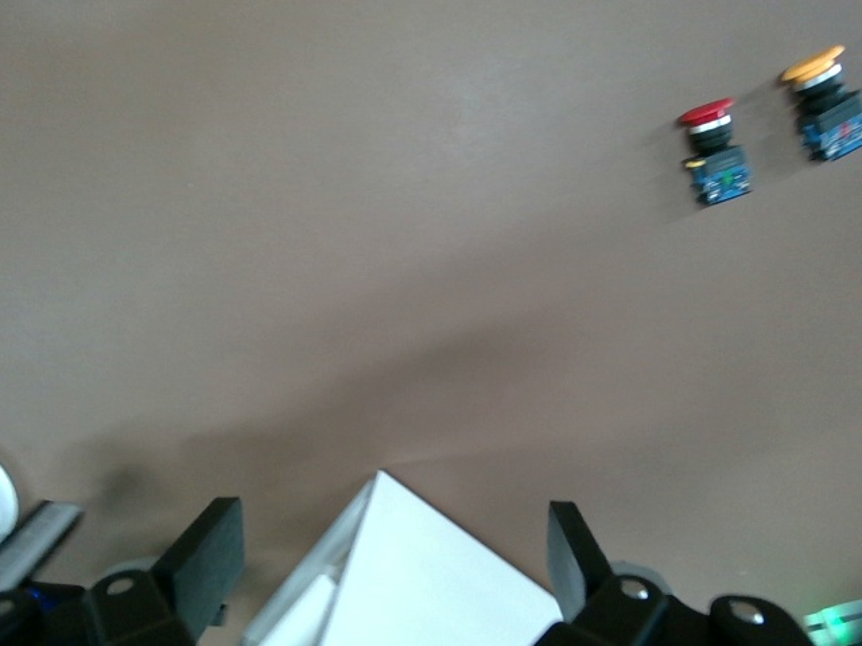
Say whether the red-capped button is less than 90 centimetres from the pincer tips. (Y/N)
Y
